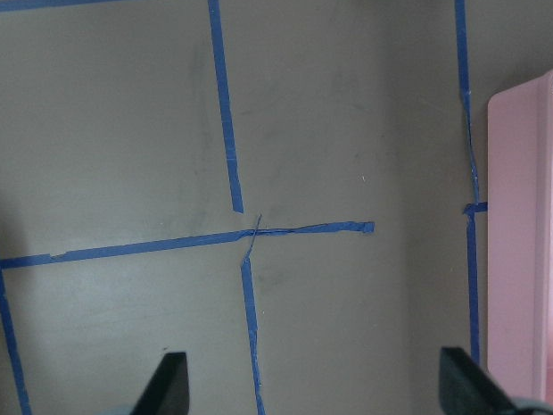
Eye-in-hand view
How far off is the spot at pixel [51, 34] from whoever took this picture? 38.1 cm
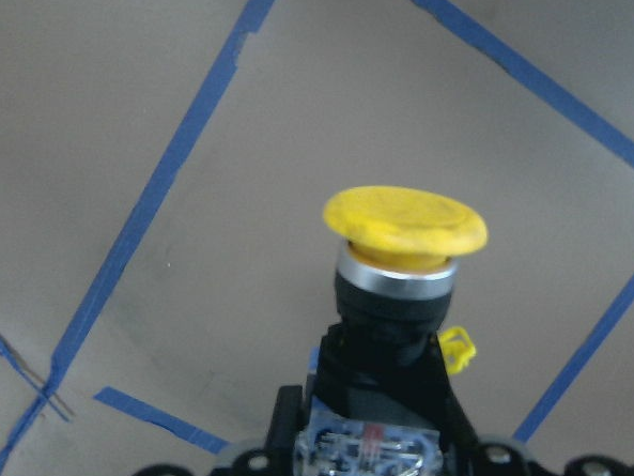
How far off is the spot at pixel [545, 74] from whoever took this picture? 23.5 cm
